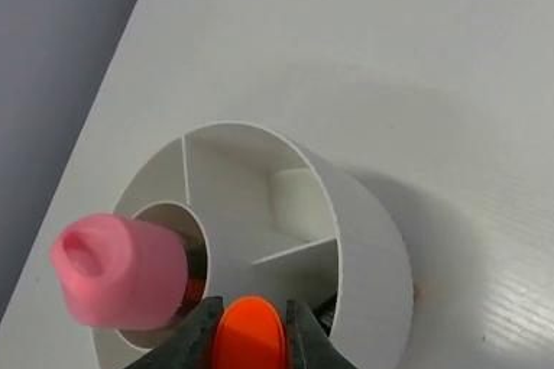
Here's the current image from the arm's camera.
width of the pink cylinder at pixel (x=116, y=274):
5 cm
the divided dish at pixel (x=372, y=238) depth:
23 cm
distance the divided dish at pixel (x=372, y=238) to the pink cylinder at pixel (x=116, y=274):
10 cm
